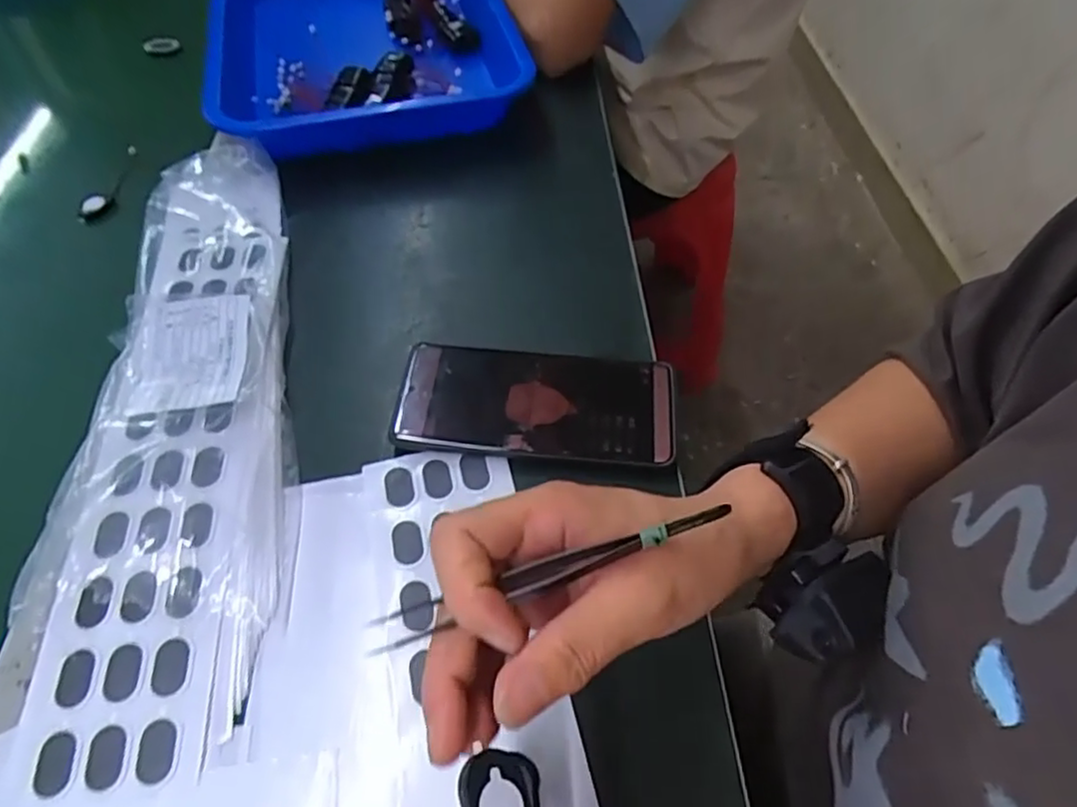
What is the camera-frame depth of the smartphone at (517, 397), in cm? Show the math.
Edge pixels: (399, 393), (674, 417)
Actual size across the view ≈ 16.4 cm
Apparent size = √((674 - 399)² + (417 - 393)²) = 276 px
Focal length ≈ 650 px
Depth = focal length · actual size / apparent size = 650 · 16.4 / 276 = 38.6 cm
